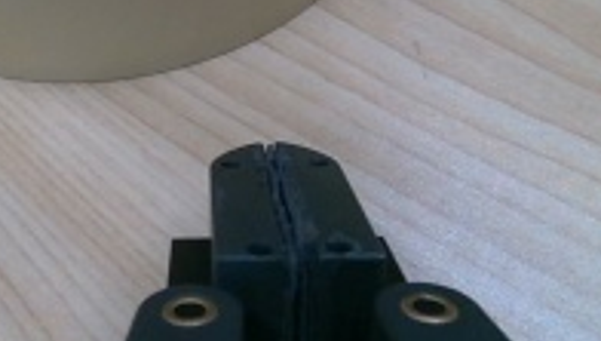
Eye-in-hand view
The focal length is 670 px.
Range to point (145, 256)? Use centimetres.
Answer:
11.2
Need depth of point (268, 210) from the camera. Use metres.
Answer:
0.083
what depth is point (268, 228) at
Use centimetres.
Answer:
7.8
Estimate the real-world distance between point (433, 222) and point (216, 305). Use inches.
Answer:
2.4
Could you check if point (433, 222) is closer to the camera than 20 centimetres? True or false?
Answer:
true
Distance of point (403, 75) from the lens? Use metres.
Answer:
0.135
